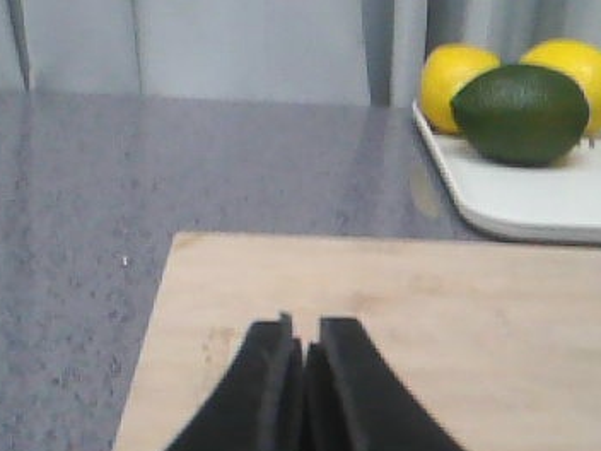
Point (596,187) lies at roughly 51.7cm from the camera.
Point (308,327) lies at roughly 31.0cm from the camera.
Point (23,385) lies at roughly 29.4cm from the camera.
Point (315,434) lies at roughly 11.2cm from the camera.
